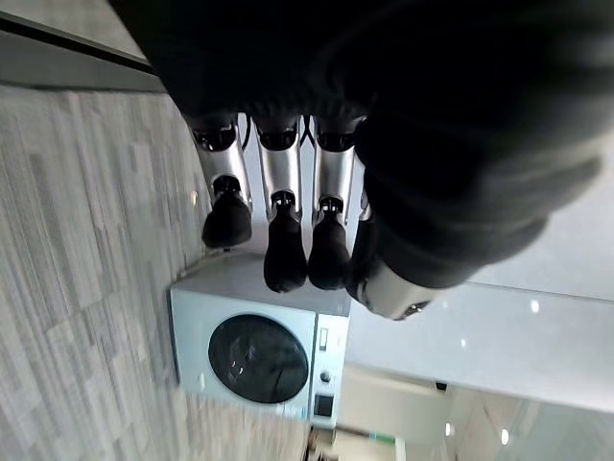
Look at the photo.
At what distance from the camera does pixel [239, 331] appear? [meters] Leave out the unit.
1.235
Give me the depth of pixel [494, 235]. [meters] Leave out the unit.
0.067
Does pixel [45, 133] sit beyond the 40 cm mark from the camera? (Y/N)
Y.
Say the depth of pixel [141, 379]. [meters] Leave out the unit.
1.276
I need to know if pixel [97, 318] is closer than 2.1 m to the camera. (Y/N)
Y.
